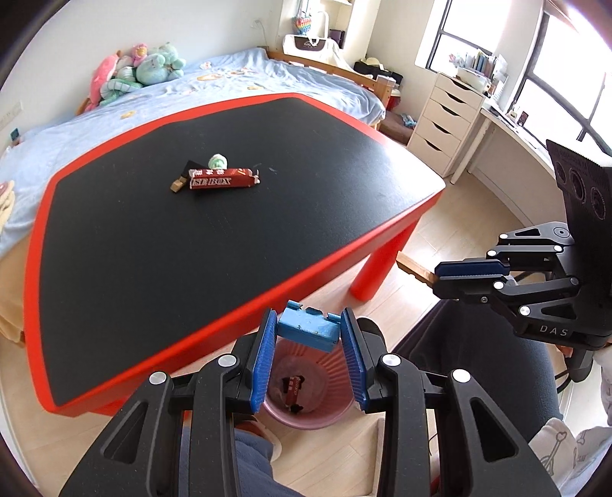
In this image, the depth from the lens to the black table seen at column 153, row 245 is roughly 22.0 cm.
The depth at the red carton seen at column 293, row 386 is 53.9 cm.
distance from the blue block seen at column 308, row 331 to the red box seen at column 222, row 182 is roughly 23.5 cm
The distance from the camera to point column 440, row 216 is 112.2 cm.
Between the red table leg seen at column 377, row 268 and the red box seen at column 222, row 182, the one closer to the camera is the red box.
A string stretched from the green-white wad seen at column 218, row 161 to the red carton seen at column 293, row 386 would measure 53.1 cm.
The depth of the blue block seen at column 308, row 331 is 11.4 cm.
